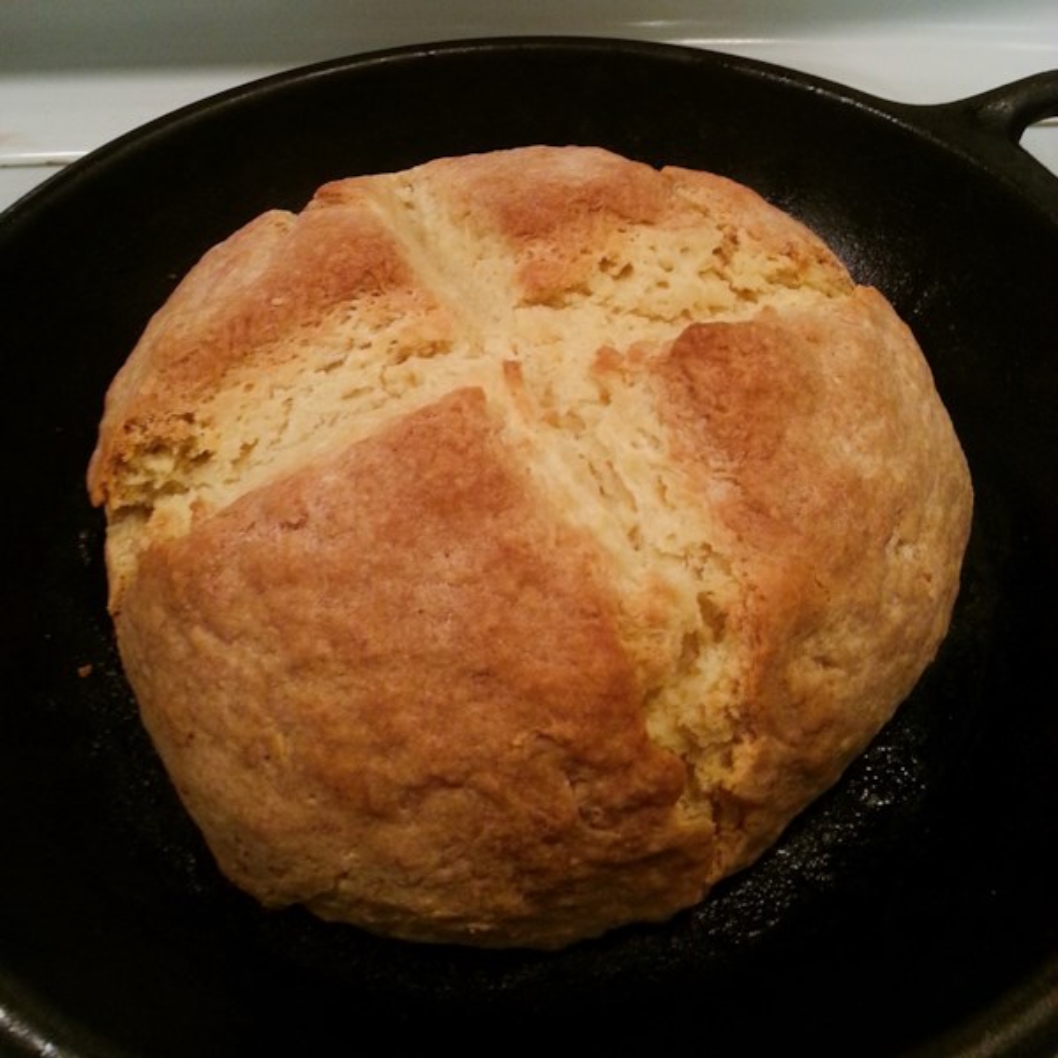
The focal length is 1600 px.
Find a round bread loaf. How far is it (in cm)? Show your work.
Pixel: (521, 542)
Endpoints: (126, 648), (951, 429)
Span in pixels = √((951 − 126)² + (648 − 429)²) = 854 px
True span ≈ 20.5 cm
Distance from the camera = focal length × true span / span in pixels = 1600 × 20.5 / 854 = 38.4 cm
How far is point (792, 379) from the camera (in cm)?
39.5
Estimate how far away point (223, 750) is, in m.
0.38
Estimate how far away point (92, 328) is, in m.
0.49
